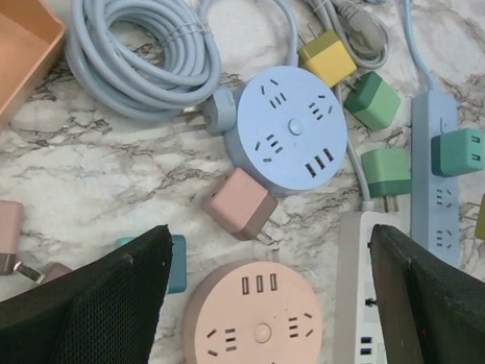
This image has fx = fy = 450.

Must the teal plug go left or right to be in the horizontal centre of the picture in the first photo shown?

Left

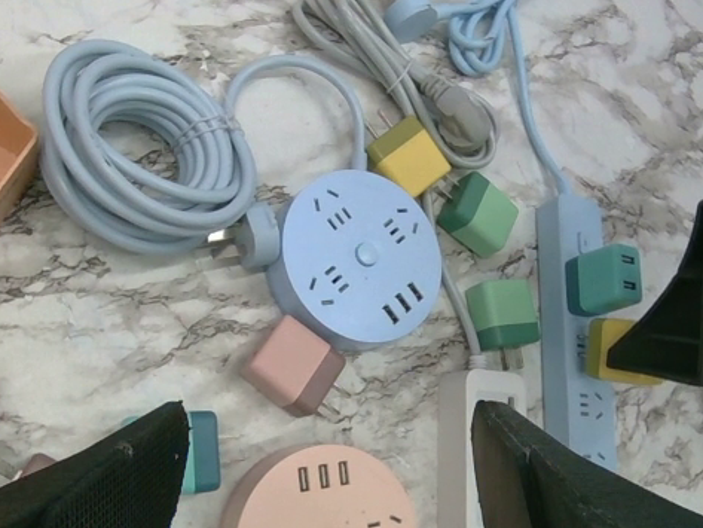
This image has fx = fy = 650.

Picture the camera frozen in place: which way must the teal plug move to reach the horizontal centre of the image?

Left

